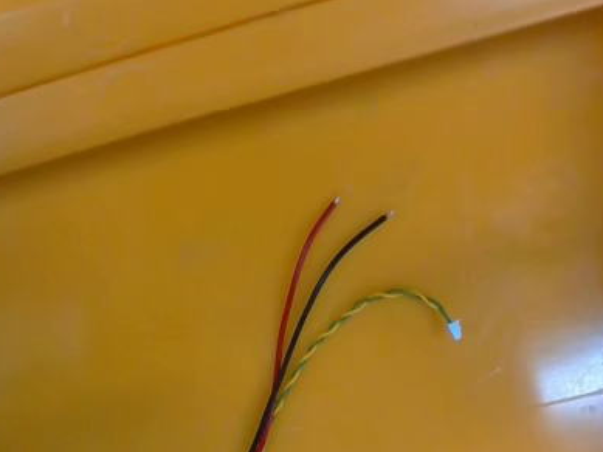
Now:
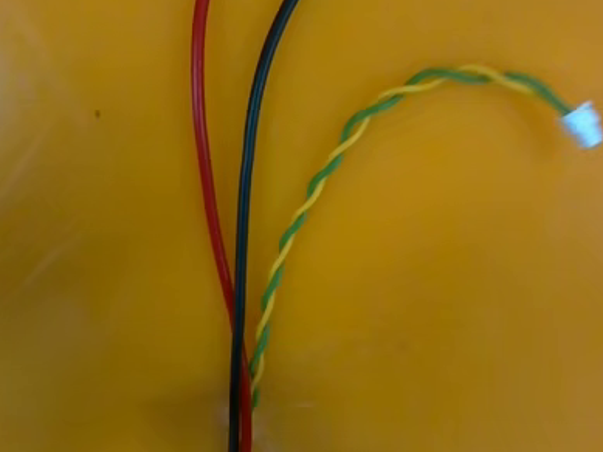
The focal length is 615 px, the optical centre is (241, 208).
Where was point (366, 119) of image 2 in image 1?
[365, 303]
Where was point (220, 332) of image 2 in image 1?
[267, 383]
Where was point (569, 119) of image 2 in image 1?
[450, 326]
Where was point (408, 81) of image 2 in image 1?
[386, 291]
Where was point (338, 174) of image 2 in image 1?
[345, 323]
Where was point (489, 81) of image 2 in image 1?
[420, 299]
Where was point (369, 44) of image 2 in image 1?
[375, 273]
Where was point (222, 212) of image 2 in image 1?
[287, 328]
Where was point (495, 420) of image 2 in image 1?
out of view
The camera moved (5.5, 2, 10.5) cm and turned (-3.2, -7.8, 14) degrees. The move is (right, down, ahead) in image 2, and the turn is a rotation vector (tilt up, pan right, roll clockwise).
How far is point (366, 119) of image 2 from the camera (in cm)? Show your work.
In image 1: (365, 303)
Lens distortion: small
Corrected for the turn = (365, 303) rotated by (3.2, 7.8, -14) degrees = (469, 227)
Disparity in y = 227 - 119 = 108 px
Pixels from centre = 227 - 208 = 19 px
Depth = (focal length × move down - pixels from centre × move ahead) / disparity = (615 × 2 - 19 × 10.5) / 108 = (1230 - 199.5) / 108 = 1030.5 / 108 = 9.5 cm
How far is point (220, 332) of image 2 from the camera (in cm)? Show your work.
In image 1: (267, 383)
Lens distortion: small
Corrected for the turn = (267, 383) rotated by (3.2, 7.8, -14) degrees = (388, 328)
Disparity in x = 388 - 220 = 168 px
Pixels from centre = 388 - 241 = 147 px
Depth = (focal length × move right - pixels from centre × move ahead) / disparity = (615 × 5.5 - 147 × 10.5) / 168 = (3382.5 - 1543.5) / 168 = 1839 / 168 = 10.9 cm
